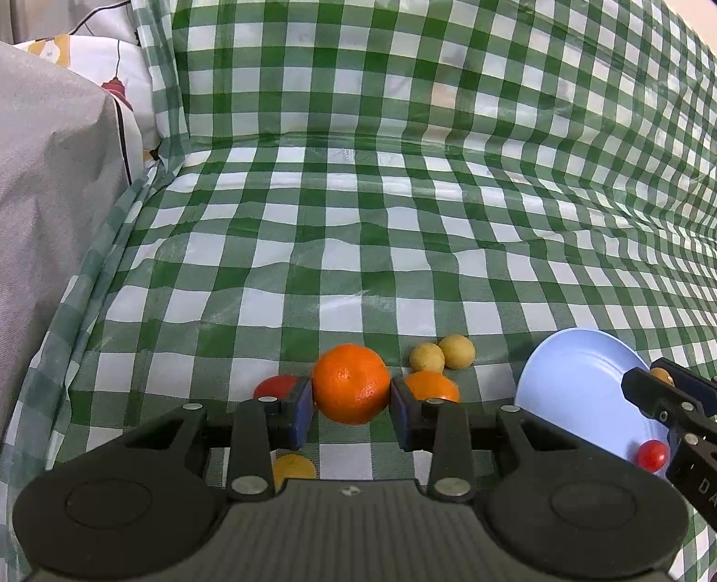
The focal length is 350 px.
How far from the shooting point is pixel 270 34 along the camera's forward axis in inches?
12.03

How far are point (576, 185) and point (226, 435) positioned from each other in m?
0.58

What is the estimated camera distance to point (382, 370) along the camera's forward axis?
0.472 feet

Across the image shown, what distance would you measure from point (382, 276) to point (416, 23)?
305 mm

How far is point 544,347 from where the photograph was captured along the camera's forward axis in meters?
0.24

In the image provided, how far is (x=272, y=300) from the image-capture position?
259 mm

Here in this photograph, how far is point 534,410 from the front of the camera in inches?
8.82

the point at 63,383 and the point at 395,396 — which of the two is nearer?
the point at 395,396

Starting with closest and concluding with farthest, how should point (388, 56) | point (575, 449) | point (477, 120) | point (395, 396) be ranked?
point (575, 449), point (395, 396), point (388, 56), point (477, 120)

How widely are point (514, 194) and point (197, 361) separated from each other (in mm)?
401

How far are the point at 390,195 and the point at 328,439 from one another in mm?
258

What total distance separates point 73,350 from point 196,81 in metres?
0.33

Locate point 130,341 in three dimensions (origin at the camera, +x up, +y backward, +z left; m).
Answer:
(-0.037, -0.215, 0.171)

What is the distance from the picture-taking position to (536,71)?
35.3 centimetres

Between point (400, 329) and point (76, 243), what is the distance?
0.28 meters

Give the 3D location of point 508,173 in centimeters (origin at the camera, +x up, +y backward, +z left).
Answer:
(16.7, -43.4, -21.1)

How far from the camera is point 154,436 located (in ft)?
0.24

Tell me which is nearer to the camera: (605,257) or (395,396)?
(395,396)

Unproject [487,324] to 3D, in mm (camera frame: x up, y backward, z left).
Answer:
(-28, -280, -111)

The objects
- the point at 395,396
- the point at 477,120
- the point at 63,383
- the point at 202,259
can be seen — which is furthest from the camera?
the point at 477,120

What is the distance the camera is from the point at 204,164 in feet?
1.21

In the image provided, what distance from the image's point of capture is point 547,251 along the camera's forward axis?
348 millimetres

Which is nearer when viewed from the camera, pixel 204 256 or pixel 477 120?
pixel 204 256
